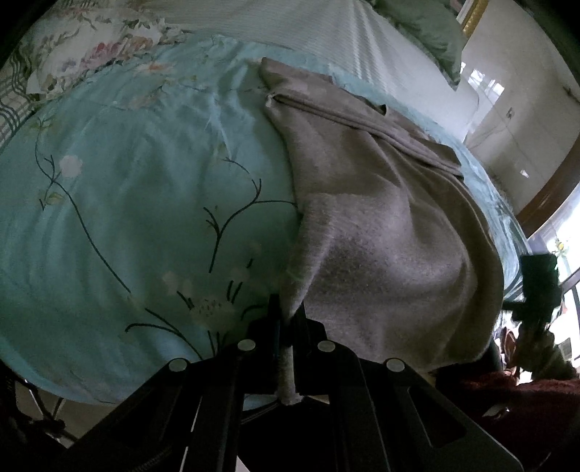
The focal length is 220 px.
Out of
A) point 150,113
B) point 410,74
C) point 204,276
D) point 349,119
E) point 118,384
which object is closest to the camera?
point 118,384

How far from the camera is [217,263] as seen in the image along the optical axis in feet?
0.434

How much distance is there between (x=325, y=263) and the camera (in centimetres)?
13.6

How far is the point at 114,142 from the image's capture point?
0.502 feet

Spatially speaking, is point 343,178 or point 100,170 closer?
point 100,170

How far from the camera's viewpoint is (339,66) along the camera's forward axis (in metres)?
0.539

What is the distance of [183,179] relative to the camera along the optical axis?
0.521 ft

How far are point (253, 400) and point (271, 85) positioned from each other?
398 mm

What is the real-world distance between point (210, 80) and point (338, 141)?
230mm

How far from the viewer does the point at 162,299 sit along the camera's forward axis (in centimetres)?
10.6

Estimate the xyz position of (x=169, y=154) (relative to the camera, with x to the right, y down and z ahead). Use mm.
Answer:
(-106, -73, 169)

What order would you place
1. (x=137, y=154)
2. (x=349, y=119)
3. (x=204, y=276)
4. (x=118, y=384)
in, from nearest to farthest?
(x=118, y=384)
(x=204, y=276)
(x=137, y=154)
(x=349, y=119)

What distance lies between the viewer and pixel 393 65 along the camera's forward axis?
0.538 m

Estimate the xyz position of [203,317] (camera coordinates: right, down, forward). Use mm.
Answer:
(-47, 44, 111)

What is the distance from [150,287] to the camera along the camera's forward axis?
4.20 inches

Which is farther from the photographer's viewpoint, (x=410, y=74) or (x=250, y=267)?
(x=410, y=74)

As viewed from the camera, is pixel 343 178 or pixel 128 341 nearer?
pixel 128 341

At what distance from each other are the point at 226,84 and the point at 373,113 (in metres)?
0.275

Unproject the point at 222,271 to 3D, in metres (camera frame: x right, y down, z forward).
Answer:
(-0.041, 0.021, 0.130)

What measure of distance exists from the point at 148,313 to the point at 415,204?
283 millimetres

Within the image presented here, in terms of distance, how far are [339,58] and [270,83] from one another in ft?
1.302

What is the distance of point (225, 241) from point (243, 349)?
8.3 cm

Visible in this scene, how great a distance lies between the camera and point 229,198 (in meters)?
0.165
